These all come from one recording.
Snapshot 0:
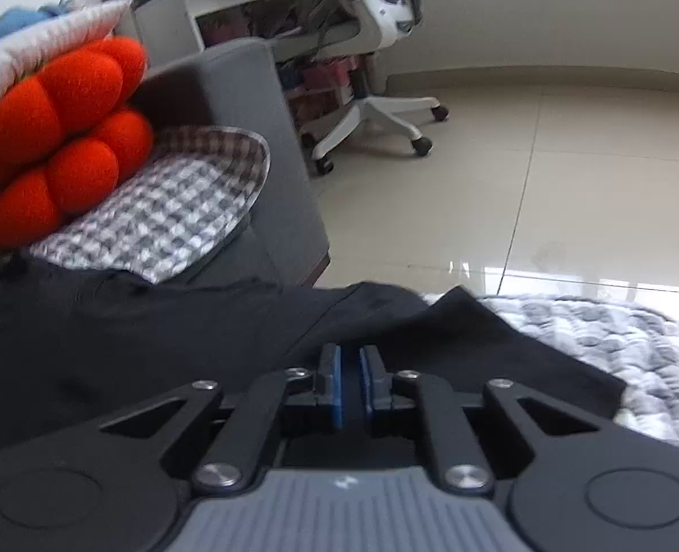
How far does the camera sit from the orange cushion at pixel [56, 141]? approx. 494 mm
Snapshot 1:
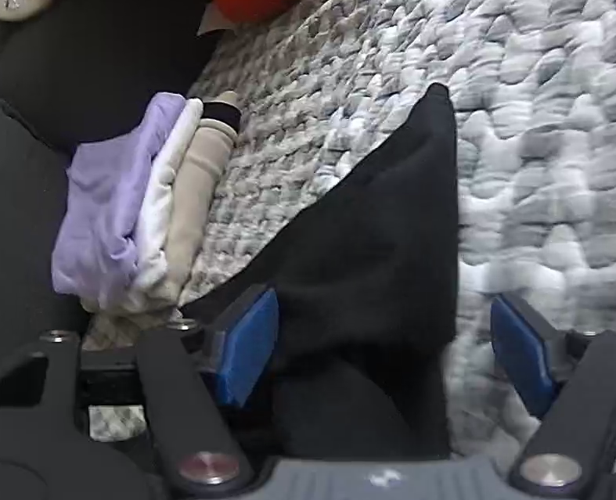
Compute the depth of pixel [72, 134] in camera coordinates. approx. 730 mm
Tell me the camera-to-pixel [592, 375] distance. approx. 77 mm
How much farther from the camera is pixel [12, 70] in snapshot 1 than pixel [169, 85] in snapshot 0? 112 mm
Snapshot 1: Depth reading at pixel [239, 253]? approx. 393 mm
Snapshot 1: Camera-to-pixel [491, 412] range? approx. 139 mm
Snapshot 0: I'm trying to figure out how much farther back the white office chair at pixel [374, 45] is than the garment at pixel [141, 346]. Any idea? approx. 820 mm
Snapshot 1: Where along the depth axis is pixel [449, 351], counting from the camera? approx. 156 mm
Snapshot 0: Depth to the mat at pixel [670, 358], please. approx. 157 mm
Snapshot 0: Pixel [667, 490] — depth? approx. 44 mm
